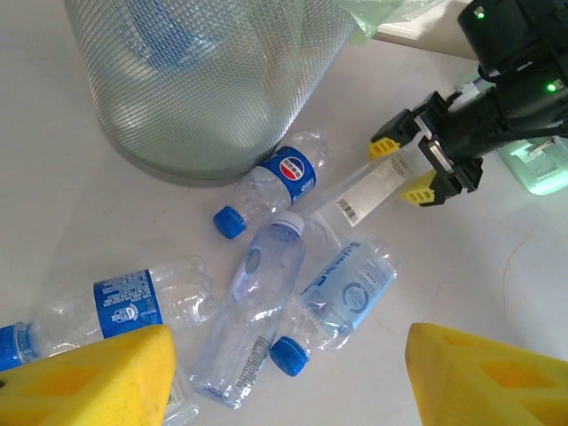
in this photo, which way does the white label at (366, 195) have to slide to end up at the plain bottle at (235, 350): right or left?
(A) right (B) left
B
Does the blue bottle cap at (288, 355) lie within 12 centimetres of the gripper's fingertips in a direct line?
(A) Yes (B) No
B
The white label won't move. To reach it, does the blue bottle cap at (288, 355) go up or down in the image?
(A) down (B) up
B
